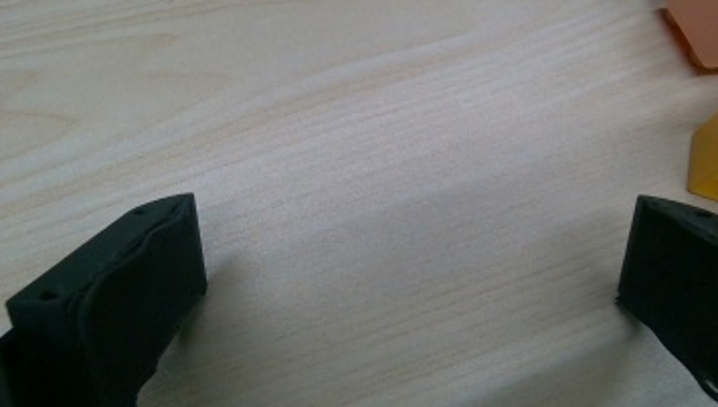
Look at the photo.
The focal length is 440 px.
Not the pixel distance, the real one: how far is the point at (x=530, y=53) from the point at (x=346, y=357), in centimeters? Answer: I get 9.7 centimetres.
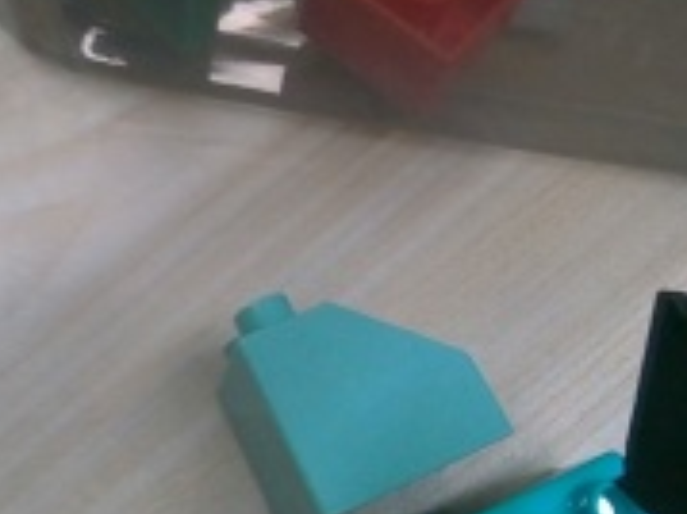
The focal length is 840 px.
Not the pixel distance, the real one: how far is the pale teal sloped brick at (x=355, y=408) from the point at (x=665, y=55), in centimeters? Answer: I get 12.2 centimetres.
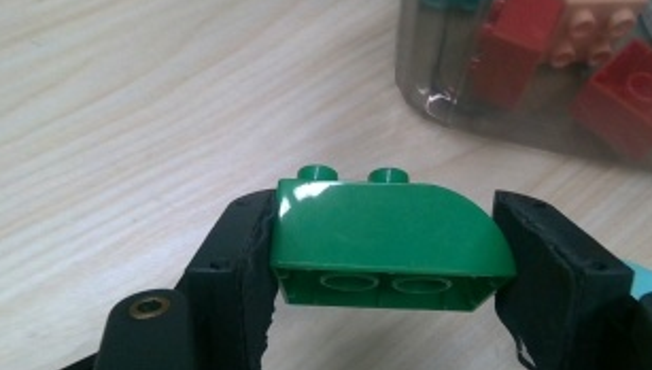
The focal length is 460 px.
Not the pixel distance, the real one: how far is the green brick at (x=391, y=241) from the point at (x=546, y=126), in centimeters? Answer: I get 12.6 centimetres.
